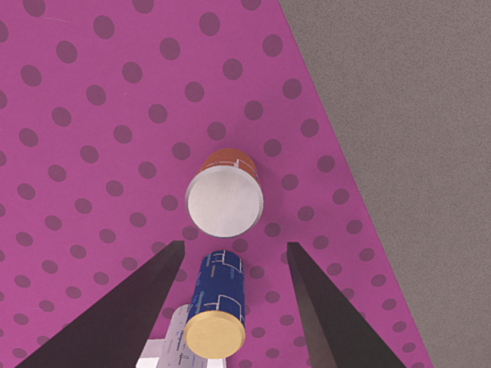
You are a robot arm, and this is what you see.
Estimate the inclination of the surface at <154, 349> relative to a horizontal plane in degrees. 90°
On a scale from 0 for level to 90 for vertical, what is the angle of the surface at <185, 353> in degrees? 90°
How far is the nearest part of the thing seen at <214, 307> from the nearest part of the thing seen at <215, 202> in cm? 8 cm
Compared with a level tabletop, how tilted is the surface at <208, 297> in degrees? 90°
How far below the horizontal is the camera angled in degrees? 73°
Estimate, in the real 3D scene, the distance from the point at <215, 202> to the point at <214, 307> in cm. 12 cm
